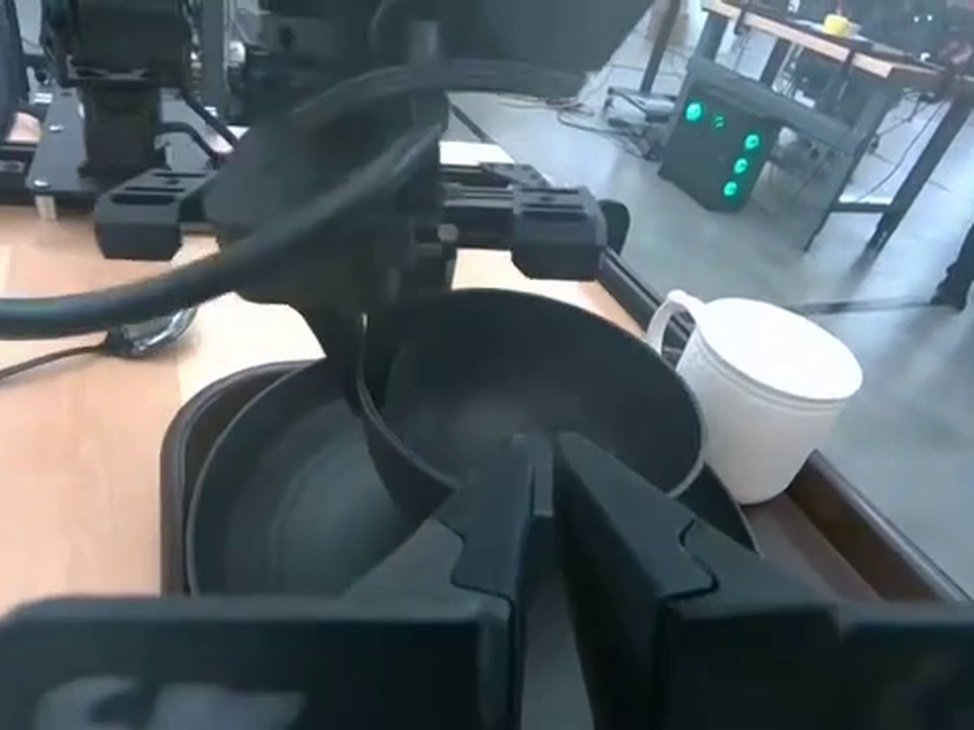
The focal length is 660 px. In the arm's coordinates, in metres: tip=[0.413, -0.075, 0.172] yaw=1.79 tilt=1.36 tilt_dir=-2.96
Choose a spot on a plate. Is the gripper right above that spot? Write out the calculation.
Plate: at (270, 505)
Where the gripper would land: below the image
Offset right in the image ≈ -0.077 m
Offset up in the image ≈ 0.128 m
Image right, in the arm's axes = (cos(yaw), sin(yaw)) = (cos(1.79), sin(1.79)) = (-0.217, 0.976)
Image up, in the arm's axes = (-sin(yaw), cos(yaw)) = (-0.976, -0.217)
Move = offset right × image right + offset up × image up = -0.077 × (-0.217, 0.976) + 0.128 × (-0.976, -0.217) = (-0.108, -0.103) m
Goal = tip + move = (0.413, -0.075) + (-0.108, -0.103) = (0.305, -0.178) m
Length of the move = √((-0.108)² + (-0.103)²) = 0.149 m
Lined up (within 0.02 m)? 0.149 ≥ 0.02, so no
